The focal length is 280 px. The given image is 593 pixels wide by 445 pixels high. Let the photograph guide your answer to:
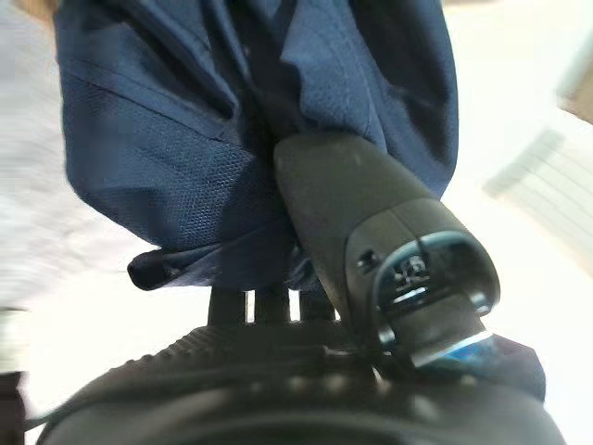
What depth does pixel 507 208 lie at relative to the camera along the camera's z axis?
8.124ft

